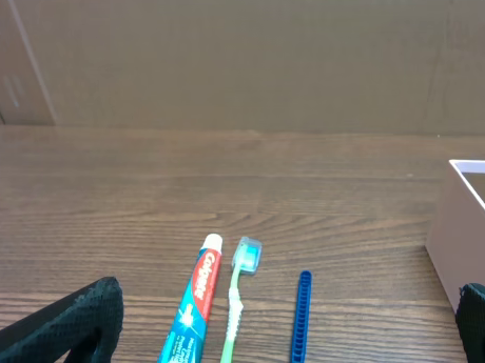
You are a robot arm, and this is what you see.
Question: Horizontal and vertical move so the jaws point at the toothpaste tube? Use cm. Round it. Spell it out.
Answer: Left: eight centimetres, down: fifteen centimetres

Question: L/R offset to the toothbrush from the tips? Use cm. Round it. Spell it out.
Answer: Left: four centimetres

Question: In gripper-forward terms, how far away is the toothbrush from the tips? Use cm. Round it. Spell it out.
Answer: Twenty centimetres

Question: How far in front of the tool tip does the toothpaste tube sit along the gripper's axis, ignoring sideways offset? Use cm. Round it. Spell it out.
Answer: Nine centimetres

